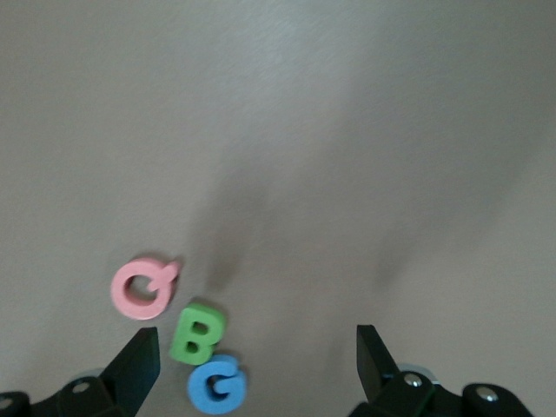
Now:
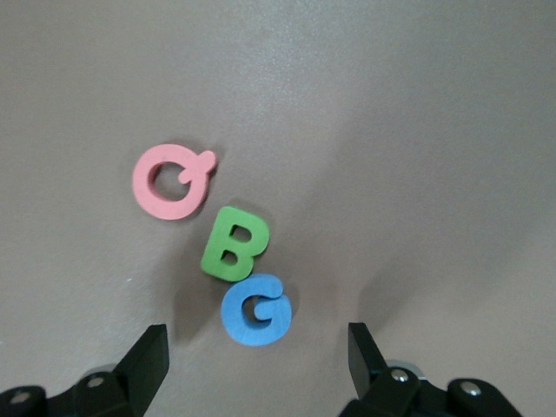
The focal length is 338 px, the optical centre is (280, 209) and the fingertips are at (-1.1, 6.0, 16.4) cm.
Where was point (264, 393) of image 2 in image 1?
out of view
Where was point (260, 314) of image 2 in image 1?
[219, 390]
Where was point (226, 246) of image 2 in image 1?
[189, 338]
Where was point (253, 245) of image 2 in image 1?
[210, 336]
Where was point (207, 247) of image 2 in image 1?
[173, 340]
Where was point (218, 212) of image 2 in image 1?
[181, 312]
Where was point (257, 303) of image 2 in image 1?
[216, 381]
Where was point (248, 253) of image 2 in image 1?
[206, 343]
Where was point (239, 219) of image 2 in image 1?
[198, 317]
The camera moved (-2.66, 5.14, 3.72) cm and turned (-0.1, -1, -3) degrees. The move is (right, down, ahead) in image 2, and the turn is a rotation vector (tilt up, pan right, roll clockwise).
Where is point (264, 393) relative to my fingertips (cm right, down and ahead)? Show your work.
In image 1: out of view, so can't triangulate
Depth by eye ≈ 15.9 cm
Right of the camera ≈ -0.7 cm
Down from the camera ≈ 8.8 cm
Offset = (right, down, depth) - fingertips = (-0.7, 8.8, 15.9) - (-1.1, 6.0, 16.4) = (0.4, 2.8, -0.5) cm
Would the fingertips close on that exact spot? no
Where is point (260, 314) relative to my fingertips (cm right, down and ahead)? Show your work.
In image 1: (219, 390)
Lens distortion: small
Without the rotation = (219, 390) rotated by (0.1, 1, 3) degrees = (216, 385)
Disparity in y = 385 - 314 = 71 px
Pixels from centre = 385 - 209 = 176 px
Depth = (focal length · move down - pixels from centre · move ahead) / disparity = (338 · 5.14 - 176 · 3.72) / 71 = (1737.32 - 654.72) / 71 = 1082.6 / 71 = 15.2 cm
Right of the camera = (x - centre x) · depth / focal length = (260 - 280) · 15.2 / 338 = -0.9 cm
Down from the camera = (y - centre y) · depth / focal length = (314 - 209) · 15.2 / 338 = 4.7 cm
Offset = (right, down, depth) - fingertips = (-0.9, 4.7, 15.2) - (-1.1, 6.0, 16.4) = (0.2, -1.3, -1.2) cm
Would the fingertips close on that exact spot? maybe
